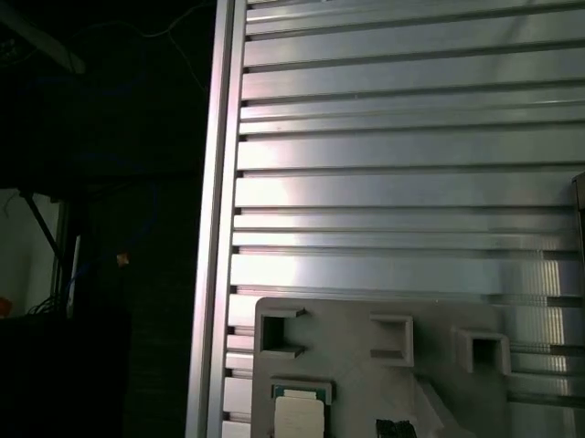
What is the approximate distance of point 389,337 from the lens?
313 mm

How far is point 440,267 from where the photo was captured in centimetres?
33.0

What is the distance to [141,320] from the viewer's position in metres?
1.12

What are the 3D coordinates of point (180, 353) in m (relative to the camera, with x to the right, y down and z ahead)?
(-0.344, 0.398, 1.098)

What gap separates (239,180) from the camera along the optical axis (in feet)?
1.17

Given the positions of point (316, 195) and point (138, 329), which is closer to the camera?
point (316, 195)

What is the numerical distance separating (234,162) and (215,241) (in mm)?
80

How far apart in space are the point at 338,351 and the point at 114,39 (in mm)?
1347

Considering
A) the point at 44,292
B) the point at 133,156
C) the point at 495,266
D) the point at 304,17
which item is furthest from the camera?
the point at 133,156

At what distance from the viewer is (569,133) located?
0.32 metres

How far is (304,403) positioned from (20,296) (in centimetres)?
112.3

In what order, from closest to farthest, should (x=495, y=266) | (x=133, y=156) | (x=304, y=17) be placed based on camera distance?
(x=495, y=266) < (x=304, y=17) < (x=133, y=156)

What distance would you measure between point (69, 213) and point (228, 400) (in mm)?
1096

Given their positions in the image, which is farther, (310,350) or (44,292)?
(44,292)

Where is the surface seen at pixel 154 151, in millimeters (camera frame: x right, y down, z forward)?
(-451, -234, 1175)

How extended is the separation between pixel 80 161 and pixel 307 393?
1.21 m

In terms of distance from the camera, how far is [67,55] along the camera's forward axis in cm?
120.0

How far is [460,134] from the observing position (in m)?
0.34

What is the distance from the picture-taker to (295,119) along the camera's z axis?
0.35 m

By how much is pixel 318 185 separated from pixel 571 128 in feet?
0.77

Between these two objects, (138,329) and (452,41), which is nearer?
(452,41)

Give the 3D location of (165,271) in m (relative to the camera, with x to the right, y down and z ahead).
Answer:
(-0.398, 0.150, 1.127)

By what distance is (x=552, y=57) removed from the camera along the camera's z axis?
331 mm
